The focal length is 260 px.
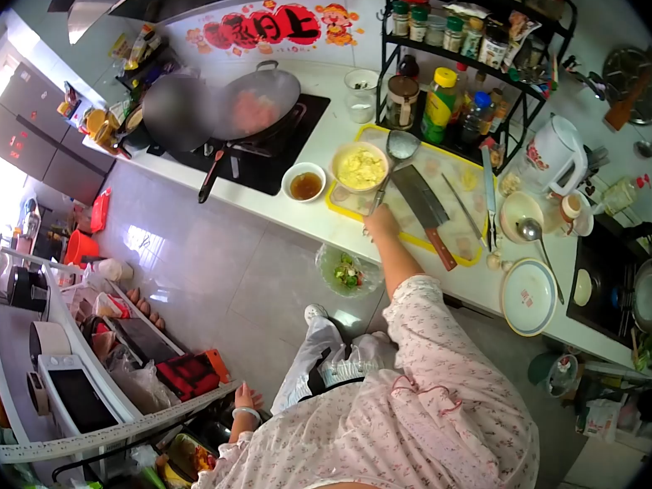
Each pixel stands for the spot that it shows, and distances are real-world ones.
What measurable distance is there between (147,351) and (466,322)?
1756 millimetres

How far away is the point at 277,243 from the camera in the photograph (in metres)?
1.484

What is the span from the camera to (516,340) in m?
1.133

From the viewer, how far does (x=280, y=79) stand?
2.112 ft

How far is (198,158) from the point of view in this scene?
88.6 centimetres

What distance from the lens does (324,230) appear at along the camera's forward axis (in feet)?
2.222

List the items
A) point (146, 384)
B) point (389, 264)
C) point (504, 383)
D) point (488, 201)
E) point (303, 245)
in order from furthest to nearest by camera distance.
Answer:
point (303, 245)
point (146, 384)
point (488, 201)
point (389, 264)
point (504, 383)

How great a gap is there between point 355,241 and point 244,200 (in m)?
0.358

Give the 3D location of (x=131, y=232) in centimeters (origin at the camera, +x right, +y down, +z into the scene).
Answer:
(-327.0, -19.6, 340.2)

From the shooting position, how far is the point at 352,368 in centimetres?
45.0

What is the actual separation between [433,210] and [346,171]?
0.246 metres

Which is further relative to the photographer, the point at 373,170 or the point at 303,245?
the point at 303,245

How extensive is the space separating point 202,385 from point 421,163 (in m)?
1.418

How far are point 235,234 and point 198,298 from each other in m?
0.527

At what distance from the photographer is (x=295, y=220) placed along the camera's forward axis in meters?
0.702

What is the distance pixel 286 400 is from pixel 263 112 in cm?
79.3

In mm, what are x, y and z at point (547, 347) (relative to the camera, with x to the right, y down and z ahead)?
(1338, 621, 1006)

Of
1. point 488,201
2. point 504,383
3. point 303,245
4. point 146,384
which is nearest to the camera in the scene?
point 504,383

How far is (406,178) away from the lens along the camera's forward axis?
65.0cm

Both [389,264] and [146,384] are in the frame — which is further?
[146,384]

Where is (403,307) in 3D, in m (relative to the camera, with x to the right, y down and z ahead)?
(0.110, 0.089, 0.343)

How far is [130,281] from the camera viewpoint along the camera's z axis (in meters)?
1.664

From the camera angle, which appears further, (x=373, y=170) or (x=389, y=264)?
(x=373, y=170)
